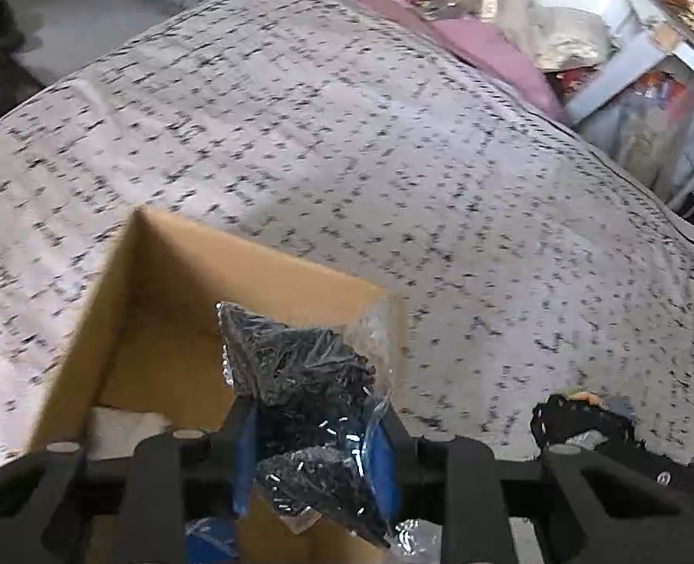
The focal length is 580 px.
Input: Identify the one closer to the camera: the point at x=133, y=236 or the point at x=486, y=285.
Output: The point at x=133, y=236.
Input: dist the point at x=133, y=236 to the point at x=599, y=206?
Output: 576 millimeters.
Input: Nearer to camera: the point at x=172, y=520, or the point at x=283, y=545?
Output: The point at x=172, y=520.
